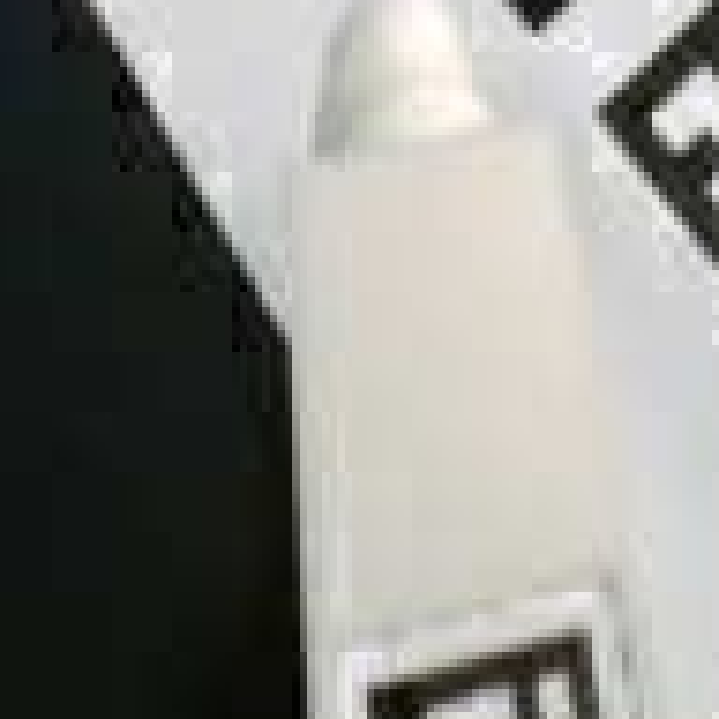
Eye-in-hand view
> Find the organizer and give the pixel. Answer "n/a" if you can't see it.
n/a
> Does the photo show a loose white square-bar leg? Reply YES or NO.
YES
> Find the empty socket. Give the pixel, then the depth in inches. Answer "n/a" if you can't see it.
n/a
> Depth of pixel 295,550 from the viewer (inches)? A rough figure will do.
6 in
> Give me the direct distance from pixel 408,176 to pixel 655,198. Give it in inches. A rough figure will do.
2 in
